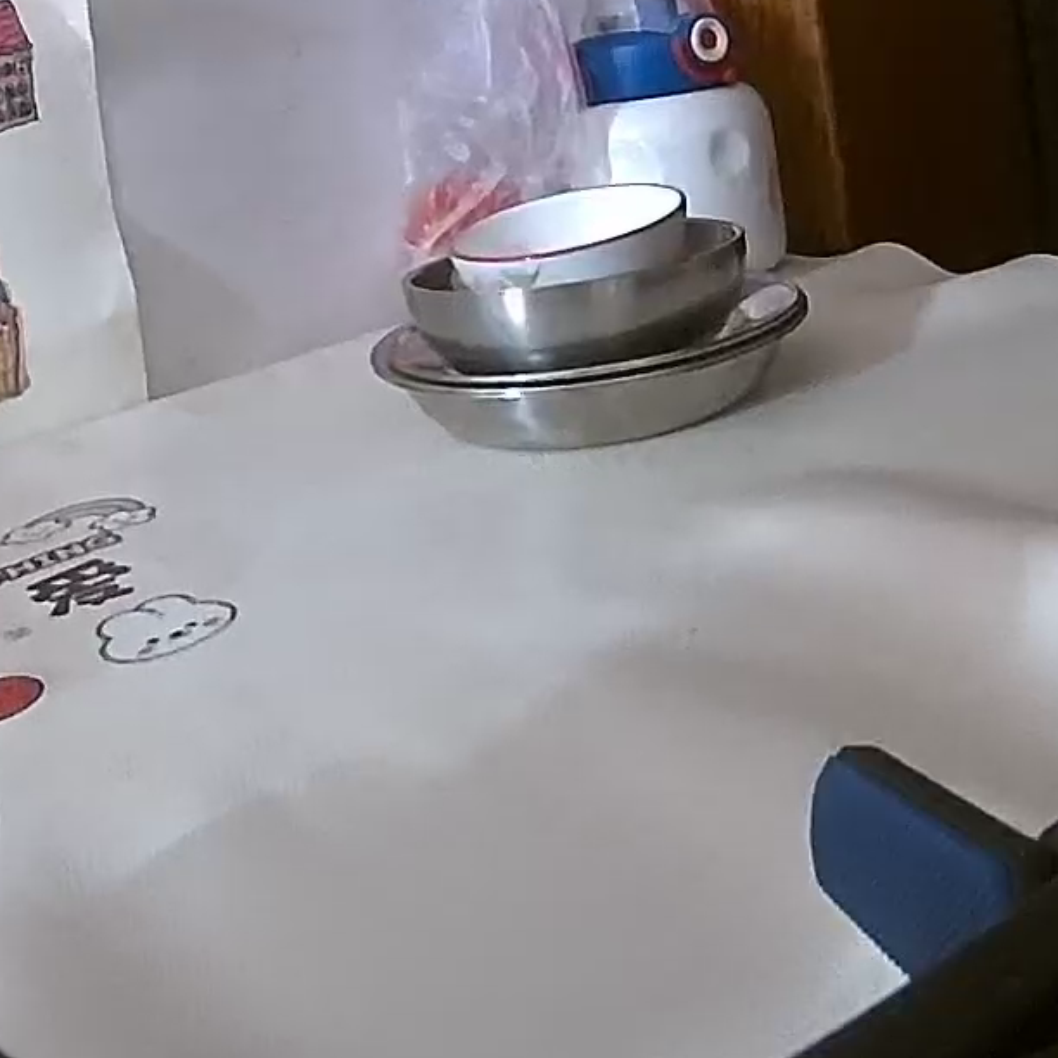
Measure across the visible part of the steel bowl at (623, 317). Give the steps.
Actual size ≈ 11.5 cm
Opposite edges: (415, 329), (743, 278)
Size in the image = √((743 - 415)² + (329 - 278)²) = 332 px
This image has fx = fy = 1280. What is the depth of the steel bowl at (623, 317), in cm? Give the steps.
Distance = focal length × actual size / size in the image = 1280 × 11.5 / 332 = 44.3 cm
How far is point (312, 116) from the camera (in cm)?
63.8
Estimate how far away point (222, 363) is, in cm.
63.4
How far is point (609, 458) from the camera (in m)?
0.42
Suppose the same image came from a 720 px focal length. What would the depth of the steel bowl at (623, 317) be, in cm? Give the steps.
Distance = focal length × actual size / size in the image = 720 × 11.5 / 332 = 24.9 cm
